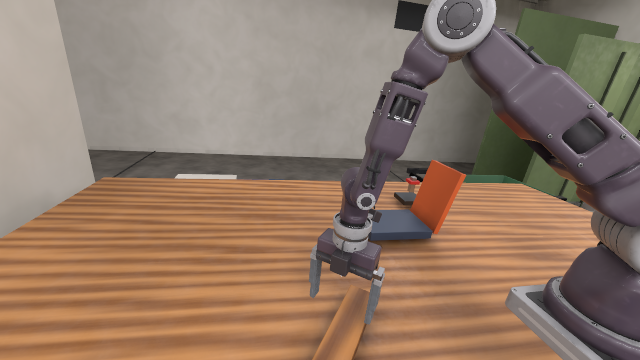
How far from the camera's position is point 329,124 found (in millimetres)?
4603

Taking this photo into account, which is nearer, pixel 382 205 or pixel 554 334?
pixel 554 334

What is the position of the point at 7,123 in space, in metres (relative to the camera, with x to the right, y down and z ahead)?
(-1.121, -0.203, 0.920)

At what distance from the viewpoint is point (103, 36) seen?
3.557 meters

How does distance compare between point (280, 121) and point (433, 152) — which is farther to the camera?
point (433, 152)

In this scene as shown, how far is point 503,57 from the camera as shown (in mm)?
284

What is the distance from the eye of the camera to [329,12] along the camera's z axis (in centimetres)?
398.0

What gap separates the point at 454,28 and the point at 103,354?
719 mm

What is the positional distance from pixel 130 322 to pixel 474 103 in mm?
5907

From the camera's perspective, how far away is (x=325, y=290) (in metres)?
0.628

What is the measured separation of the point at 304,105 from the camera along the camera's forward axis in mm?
4403

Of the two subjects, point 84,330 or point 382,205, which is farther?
point 382,205

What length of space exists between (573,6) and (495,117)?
240.8 centimetres

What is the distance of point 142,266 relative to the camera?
649 mm

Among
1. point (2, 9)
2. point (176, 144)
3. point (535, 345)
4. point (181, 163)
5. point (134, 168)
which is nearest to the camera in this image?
point (535, 345)

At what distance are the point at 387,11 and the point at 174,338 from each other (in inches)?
193.90

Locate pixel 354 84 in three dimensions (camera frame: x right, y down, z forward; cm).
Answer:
(59.7, -165.3, 443.9)

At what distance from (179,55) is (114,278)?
413.9cm

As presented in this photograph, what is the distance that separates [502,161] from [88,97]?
6.214m

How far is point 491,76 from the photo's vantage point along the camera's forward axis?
0.291 metres

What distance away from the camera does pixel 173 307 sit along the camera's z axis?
1.784 ft

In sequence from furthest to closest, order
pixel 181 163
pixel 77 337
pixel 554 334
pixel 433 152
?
1. pixel 433 152
2. pixel 181 163
3. pixel 77 337
4. pixel 554 334

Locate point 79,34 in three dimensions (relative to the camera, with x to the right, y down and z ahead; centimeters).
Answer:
(-328.4, -198.7, 350.1)
